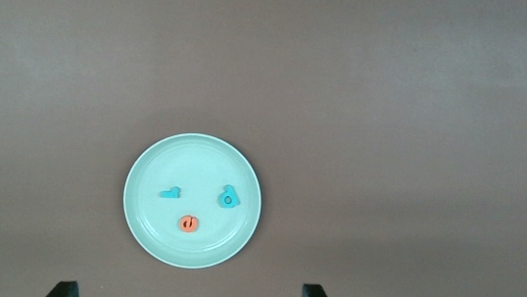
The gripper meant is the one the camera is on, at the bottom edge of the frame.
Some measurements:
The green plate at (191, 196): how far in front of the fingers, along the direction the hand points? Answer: 0.400 m
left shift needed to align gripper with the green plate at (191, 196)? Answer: yes
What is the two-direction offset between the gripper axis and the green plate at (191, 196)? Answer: left: 0.026 m, down: 0.049 m
